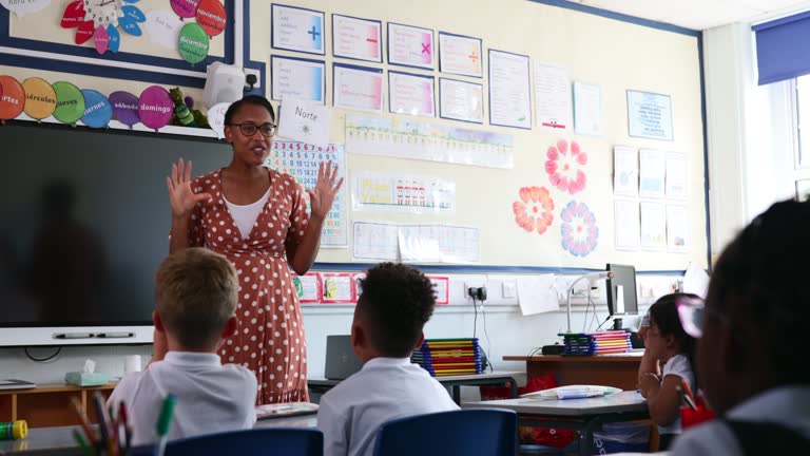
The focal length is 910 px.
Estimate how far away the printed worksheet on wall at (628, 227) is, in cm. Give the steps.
Opposite edges: (626, 198), (627, 250)
Real span ≈ 33.5 cm
Span in pixels = sqrt((627 - 626)^2 + (250 - 198)^2) = 52 px
Depth = focal length * real span / span in pixels = 910 * 33.5 / 52 = 586.2 cm
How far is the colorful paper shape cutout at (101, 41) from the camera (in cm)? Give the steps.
Opposite edges: (97, 26), (104, 53)
Real span ≈ 12.2 cm
Span in pixels = sqrt((104 - 97)^2 + (53 - 26)^2) = 28 px
Depth = focal length * real span / span in pixels = 910 * 12.2 / 28 = 396.5 cm
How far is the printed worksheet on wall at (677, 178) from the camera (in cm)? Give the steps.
Opposite edges: (676, 152), (676, 199)
Real span ≈ 32.4 cm
Span in pixels = 199 - 152 = 47 px
Depth = focal length * real span / span in pixels = 910 * 32.4 / 47 = 627.3 cm
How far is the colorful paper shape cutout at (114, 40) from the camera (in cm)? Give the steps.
Opposite edges: (113, 25), (115, 52)
Real span ≈ 12.4 cm
Span in pixels = sqrt((115 - 113)^2 + (52 - 25)^2) = 27 px
Depth = focal length * real span / span in pixels = 910 * 12.4 / 27 = 417.9 cm
